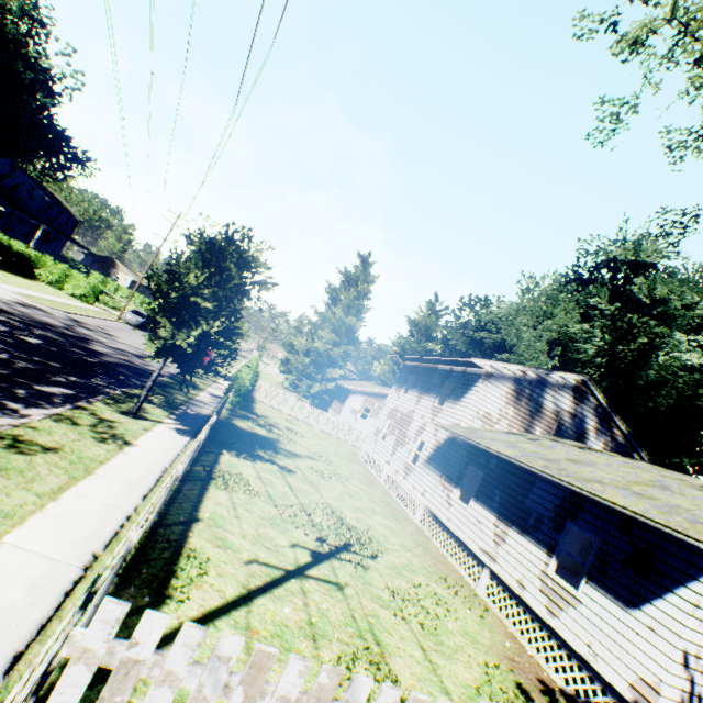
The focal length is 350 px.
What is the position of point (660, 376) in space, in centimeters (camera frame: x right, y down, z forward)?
(2246, 180, 2553)

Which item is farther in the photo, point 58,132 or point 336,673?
point 58,132

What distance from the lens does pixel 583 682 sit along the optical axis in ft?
30.7

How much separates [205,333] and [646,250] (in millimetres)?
36321

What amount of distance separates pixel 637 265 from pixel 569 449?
26.4 m

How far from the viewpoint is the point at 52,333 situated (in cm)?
1694

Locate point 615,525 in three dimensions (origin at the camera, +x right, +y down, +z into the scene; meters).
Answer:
(6.76, 4.46, 9.00)

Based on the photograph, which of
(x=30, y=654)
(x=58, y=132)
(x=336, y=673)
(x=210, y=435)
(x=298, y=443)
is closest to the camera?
(x=336, y=673)

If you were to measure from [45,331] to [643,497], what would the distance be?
2371 cm

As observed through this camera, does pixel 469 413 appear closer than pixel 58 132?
Yes

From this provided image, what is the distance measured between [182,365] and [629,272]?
132 ft

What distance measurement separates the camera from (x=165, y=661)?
254cm

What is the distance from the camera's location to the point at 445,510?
49.0ft

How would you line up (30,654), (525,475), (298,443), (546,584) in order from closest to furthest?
(30,654) → (546,584) → (525,475) → (298,443)

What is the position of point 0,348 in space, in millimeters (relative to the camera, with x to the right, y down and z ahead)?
(-11685, -91, 11703)

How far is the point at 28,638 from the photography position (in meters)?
3.77

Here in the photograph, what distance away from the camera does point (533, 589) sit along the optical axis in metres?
10.1

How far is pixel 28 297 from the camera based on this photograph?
22.2 meters

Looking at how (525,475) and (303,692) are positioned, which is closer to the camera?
(303,692)

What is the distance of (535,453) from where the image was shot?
41.5 feet

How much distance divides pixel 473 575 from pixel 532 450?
5271 mm

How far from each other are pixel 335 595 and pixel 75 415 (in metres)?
8.12

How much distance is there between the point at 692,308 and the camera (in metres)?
32.9
